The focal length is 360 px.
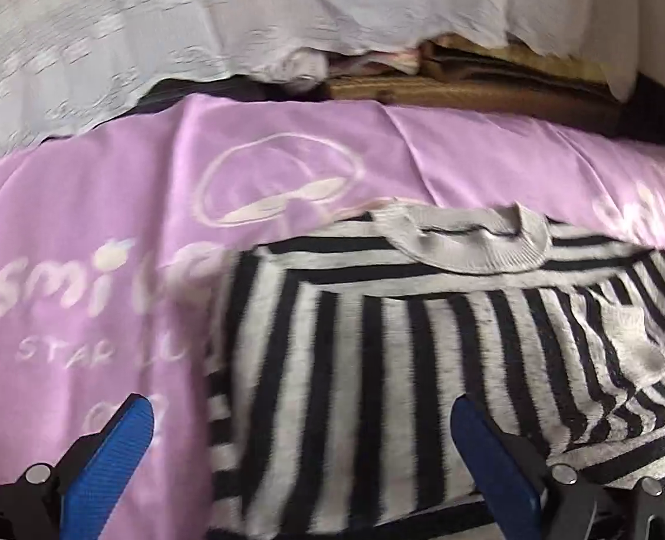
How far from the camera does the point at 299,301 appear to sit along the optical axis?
0.210m

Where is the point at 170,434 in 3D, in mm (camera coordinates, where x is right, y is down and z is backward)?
(-85, 86, -163)

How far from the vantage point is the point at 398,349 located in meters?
0.195

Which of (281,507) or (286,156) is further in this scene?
(286,156)

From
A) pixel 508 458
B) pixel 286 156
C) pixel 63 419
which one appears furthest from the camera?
pixel 286 156

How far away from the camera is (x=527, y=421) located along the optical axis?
155 millimetres

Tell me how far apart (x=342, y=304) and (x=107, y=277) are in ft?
0.605

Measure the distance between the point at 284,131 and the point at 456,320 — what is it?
27.0 cm

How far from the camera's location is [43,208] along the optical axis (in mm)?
288

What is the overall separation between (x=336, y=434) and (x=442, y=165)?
272 mm

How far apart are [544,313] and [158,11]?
59.1 centimetres

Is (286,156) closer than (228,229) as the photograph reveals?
No

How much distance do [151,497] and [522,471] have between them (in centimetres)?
16.5

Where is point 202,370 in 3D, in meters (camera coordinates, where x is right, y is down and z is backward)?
(-0.075, 0.058, -0.195)

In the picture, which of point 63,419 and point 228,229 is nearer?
point 63,419

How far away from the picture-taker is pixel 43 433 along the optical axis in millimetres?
146

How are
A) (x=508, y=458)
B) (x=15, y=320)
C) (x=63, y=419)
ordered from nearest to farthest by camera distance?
(x=508, y=458) → (x=63, y=419) → (x=15, y=320)

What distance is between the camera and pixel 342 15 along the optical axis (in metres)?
0.435

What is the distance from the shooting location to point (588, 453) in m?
0.146

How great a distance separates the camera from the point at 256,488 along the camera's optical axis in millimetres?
133

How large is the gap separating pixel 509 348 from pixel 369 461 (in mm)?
102

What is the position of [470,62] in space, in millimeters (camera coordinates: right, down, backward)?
(242, -357, -517)

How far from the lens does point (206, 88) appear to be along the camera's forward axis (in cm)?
49.1
